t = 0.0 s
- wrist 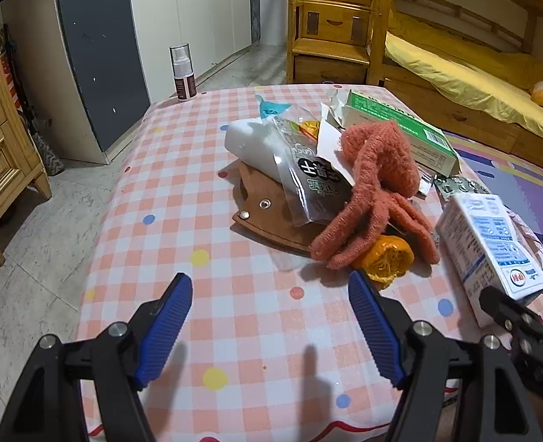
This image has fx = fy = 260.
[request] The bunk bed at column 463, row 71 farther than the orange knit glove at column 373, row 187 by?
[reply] 0.796 metres.
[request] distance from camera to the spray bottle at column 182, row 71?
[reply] 0.350 metres.
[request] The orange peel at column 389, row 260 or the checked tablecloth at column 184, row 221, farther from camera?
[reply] The checked tablecloth.
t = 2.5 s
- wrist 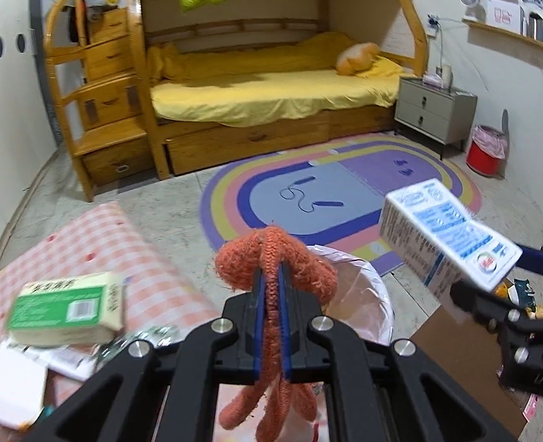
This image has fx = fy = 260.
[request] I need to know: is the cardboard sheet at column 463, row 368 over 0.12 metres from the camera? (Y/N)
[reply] Y.
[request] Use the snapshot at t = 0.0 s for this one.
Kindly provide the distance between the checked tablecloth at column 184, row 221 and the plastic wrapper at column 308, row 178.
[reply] 0.110 metres.
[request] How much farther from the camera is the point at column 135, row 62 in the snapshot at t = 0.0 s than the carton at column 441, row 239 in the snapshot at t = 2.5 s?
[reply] 0.767 metres.
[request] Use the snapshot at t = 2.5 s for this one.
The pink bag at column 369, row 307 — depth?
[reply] 0.463 metres.
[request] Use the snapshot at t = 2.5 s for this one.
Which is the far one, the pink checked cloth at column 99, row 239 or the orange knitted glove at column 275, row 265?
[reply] The pink checked cloth.
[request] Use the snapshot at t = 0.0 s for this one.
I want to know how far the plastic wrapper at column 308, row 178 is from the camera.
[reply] 0.178 metres.
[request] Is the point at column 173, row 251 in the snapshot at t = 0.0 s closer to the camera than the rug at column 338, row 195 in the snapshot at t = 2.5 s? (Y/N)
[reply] Y.
